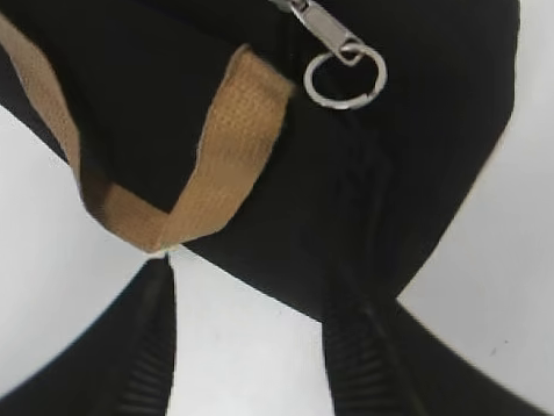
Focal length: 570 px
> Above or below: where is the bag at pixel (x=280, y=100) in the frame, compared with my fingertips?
Above.
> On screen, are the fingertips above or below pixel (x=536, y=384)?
Above.
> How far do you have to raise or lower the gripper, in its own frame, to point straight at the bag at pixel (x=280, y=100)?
2.2cm up.
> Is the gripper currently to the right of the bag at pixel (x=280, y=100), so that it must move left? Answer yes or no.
no
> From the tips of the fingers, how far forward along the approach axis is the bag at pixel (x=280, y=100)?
About 7.6cm.
